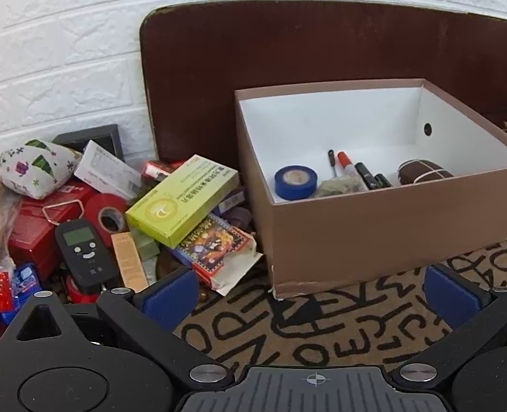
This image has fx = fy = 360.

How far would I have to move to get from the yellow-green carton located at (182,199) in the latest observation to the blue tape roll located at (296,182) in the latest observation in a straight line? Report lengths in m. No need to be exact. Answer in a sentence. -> The distance is about 0.17 m.
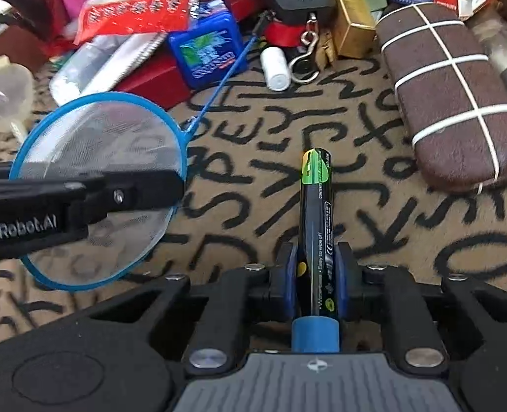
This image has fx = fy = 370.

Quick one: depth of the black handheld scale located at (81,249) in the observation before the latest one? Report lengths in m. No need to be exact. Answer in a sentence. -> Its depth is about 0.34 m.
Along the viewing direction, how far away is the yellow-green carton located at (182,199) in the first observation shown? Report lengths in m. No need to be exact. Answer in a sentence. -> It's roughly 0.38 m from the lens.
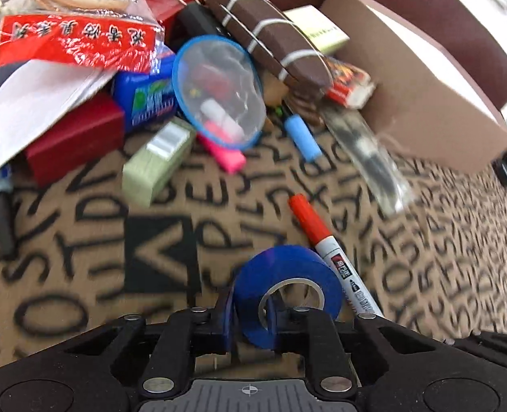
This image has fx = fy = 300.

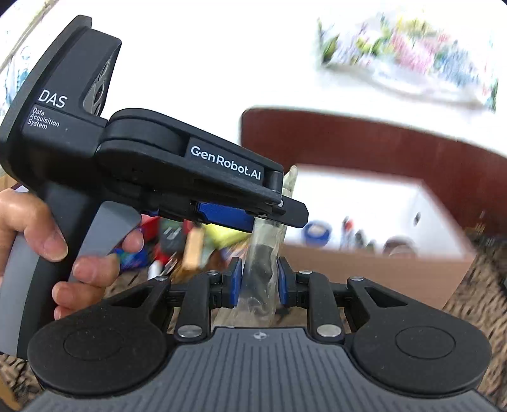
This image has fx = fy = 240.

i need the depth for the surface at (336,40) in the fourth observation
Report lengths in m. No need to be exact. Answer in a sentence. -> The surface at (336,40) in the fourth observation sits about 0.35 m away.
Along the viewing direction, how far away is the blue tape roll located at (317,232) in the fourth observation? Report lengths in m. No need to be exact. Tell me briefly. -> Around 0.47 m.
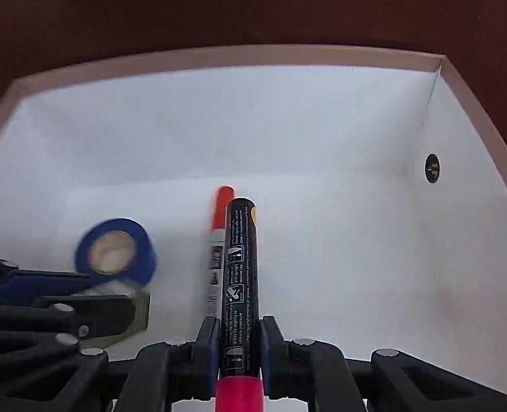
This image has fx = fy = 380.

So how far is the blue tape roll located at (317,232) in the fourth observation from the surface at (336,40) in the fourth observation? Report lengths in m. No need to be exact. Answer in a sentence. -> It comes to 0.39 m.
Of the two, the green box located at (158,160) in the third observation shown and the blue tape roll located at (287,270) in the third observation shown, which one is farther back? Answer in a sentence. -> The green box is deeper.
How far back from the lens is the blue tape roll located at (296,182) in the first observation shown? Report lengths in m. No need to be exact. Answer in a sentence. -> Its depth is about 0.48 m.
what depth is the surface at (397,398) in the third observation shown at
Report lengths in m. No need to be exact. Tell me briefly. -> Estimated at 0.05 m.
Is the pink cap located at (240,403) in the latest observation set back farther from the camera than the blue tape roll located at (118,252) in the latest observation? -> No.
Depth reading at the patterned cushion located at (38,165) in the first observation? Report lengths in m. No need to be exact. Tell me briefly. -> Roughly 0.39 m.
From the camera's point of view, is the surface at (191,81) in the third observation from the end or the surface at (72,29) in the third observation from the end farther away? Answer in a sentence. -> The surface at (191,81) in the third observation from the end is more distant.
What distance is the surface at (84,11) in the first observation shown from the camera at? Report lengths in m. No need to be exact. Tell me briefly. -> 0.40 m.
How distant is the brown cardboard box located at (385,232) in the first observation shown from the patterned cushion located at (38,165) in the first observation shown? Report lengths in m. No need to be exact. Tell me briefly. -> 0.41 m
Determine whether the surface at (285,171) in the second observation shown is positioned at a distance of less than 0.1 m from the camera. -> No.
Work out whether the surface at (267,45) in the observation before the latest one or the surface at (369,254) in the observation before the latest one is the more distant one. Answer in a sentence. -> It's the surface at (267,45) in the observation before the latest one.
